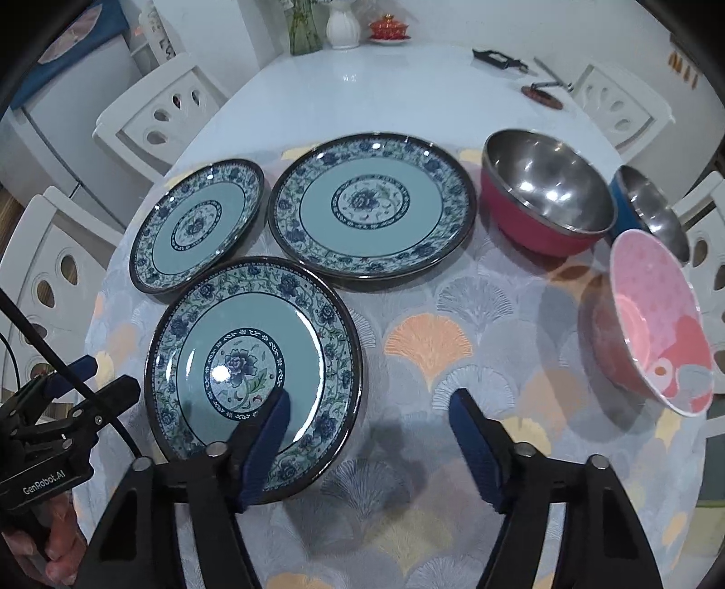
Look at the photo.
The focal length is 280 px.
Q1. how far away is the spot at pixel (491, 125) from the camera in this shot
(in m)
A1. 0.285 m

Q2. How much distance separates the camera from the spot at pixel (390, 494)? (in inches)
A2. 5.9 in

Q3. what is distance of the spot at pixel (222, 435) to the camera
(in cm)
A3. 16.8 cm

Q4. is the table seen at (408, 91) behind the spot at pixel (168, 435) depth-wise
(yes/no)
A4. Yes

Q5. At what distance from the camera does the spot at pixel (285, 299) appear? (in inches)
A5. 7.8 in

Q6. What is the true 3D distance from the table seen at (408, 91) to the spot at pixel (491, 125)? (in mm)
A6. 152 mm

